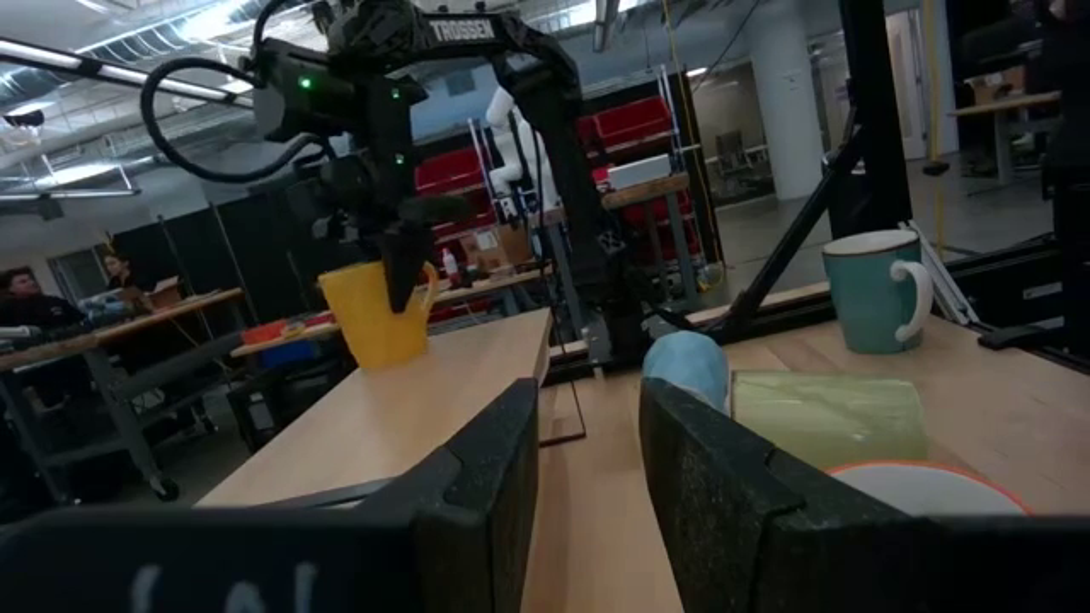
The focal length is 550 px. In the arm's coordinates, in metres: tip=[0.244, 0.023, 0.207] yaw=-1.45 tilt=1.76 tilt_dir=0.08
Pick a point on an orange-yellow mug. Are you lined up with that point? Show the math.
Orange-yellow mug: pixel (384, 332)
Spot straight below the gripper: below the picture
Gap right in the picture ≈ -0.178 m
Gap up in the picture ≈ 0.399 m
Picture right, in the arm's axes = (cos(yaw), sin(yaw)) = (cos(-1.45), sin(-1.45)) = (0.121, -0.993)
Picture up, in the arm's axes = (-sin(yaw), cos(yaw)) = (0.993, 0.121)
Move = gap right × picture right + gap up × picture up = -0.178 × (0.121, -0.993) + 0.399 × (0.993, 0.121) = (0.375, 0.225) m
New position = tip + move = (0.244, 0.023) + (0.375, 0.225) = (0.619, 0.248) m
Distance to move = √(0.375² + 0.225²) = 0.437 m
Lined up (within 0.02 m)? 0.437 ≥ 0.02, so no
